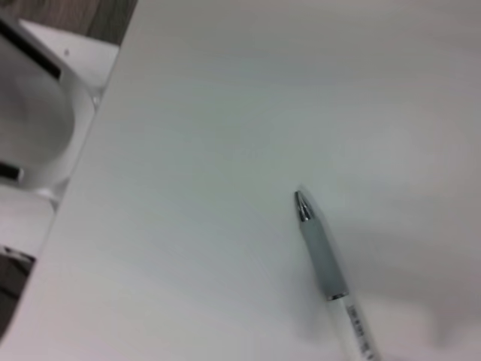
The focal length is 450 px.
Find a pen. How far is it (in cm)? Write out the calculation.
Location: (351, 330)
Edges: (319, 284), (342, 274)
Span in the image = √((342 - 319)² + (284 - 274)²) = 25 px
Actual span ≈ 1.2 cm
Depth = focal length × actual span / span in the image = 450 × 1.2 / 25 = 21.6 cm
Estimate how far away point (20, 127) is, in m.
0.535
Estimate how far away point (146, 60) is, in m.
0.260
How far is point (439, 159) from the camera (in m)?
0.237
